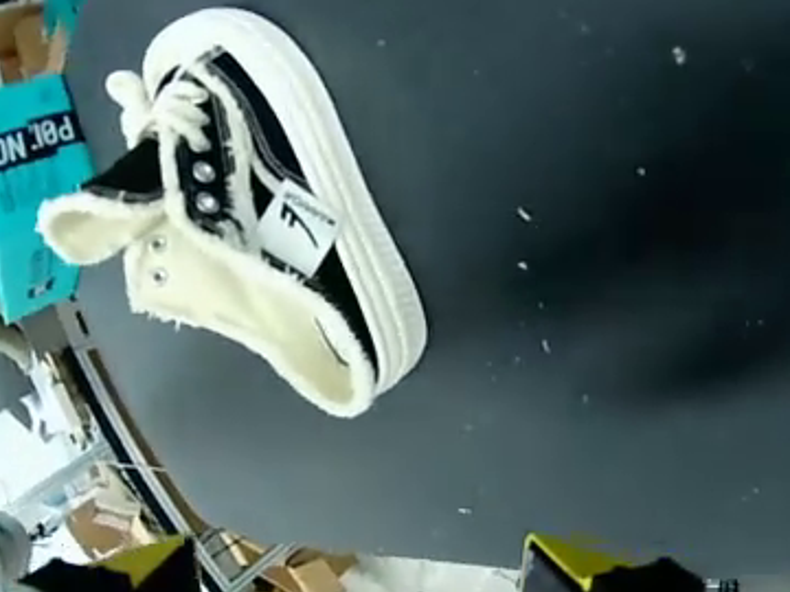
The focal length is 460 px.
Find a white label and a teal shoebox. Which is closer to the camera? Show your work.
White label: pixel (297, 229), depth ≈ 20.0 cm
Teal shoebox: pixel (25, 152), depth ≈ 39.8 cm
Depths: 20.0 < 39.8
Closer: white label
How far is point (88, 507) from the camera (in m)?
1.46
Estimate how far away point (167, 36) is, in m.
0.20
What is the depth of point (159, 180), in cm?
17.2
